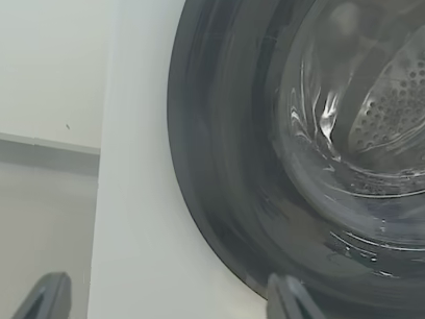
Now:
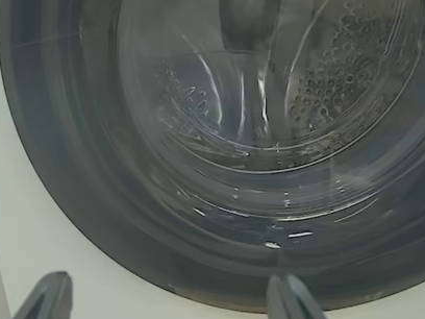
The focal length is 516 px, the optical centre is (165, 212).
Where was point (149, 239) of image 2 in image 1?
[266, 249]
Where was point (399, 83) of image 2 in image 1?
out of view
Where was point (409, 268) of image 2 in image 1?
out of view
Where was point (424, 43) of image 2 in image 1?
out of view
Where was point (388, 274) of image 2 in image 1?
out of view
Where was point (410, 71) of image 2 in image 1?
out of view
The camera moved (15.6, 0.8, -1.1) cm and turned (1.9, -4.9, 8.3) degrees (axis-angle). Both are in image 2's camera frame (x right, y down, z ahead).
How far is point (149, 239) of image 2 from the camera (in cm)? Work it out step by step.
In image 1: (266, 249)
Lens distortion: small
With the camera's turn undone = (266, 249) rotated by (-1.9, 4.9, -8.3) degrees = (319, 249)
Disparity in x = 319 - 149 = 170 px
Pixels from centre = 319 - 165 = 154 px
Depth = (focal length * move right - pixels from centre * move ahead) / disparity = (516 * 15.6 - 154 * (-1.1)) / 170 = (8049.6 - (-169.4)) / 170 = 8219 / 170 = 48.3 cm
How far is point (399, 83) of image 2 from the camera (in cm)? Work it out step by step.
In image 1: out of view, so can't triangulate
Depth by eye: about 46.6 cm
